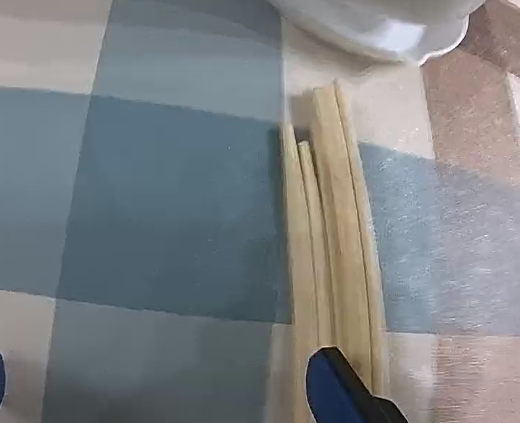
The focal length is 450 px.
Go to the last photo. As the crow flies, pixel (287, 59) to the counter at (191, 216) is 0.068 m.
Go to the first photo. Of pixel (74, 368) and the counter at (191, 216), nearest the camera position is pixel (74, 368).
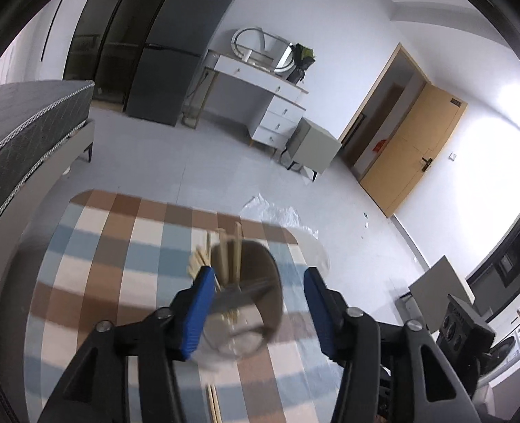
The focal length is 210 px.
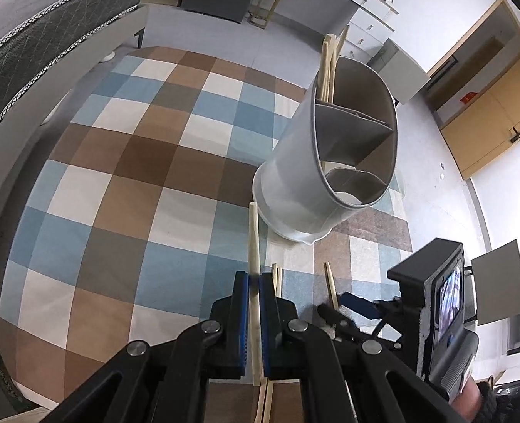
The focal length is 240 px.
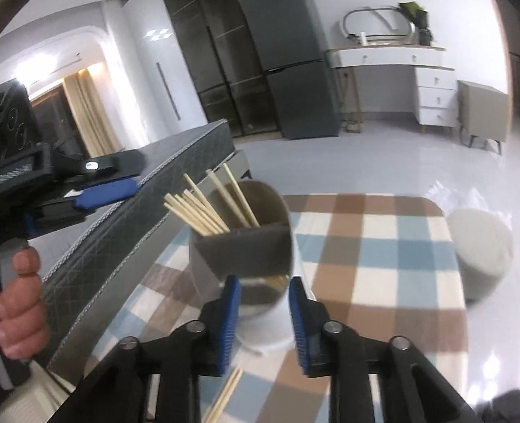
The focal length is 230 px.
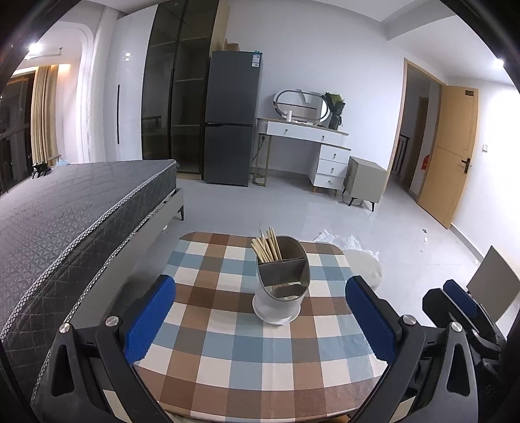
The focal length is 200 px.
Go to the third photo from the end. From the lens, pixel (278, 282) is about 0.249 m away.
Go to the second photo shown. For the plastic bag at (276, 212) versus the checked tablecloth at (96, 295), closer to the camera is the checked tablecloth.
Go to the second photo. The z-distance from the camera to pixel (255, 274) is 0.251 m.
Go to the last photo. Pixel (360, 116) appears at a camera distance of 2.026 m.
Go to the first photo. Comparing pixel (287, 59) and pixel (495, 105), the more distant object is pixel (495, 105).
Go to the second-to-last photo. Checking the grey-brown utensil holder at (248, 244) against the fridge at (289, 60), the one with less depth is the grey-brown utensil holder.
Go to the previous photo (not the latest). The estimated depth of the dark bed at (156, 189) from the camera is 0.815 m.
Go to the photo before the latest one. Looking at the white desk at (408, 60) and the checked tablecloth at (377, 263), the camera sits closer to the checked tablecloth.
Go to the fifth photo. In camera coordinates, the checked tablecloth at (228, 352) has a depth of 0.354 m.
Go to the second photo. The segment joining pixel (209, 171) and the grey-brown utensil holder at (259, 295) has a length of 1.228 m.
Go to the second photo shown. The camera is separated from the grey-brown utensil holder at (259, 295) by 0.253 m.
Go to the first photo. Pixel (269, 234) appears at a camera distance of 0.133 m.
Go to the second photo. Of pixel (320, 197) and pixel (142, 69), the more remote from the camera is pixel (320, 197).
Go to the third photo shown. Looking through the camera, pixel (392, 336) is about 0.280 m away.
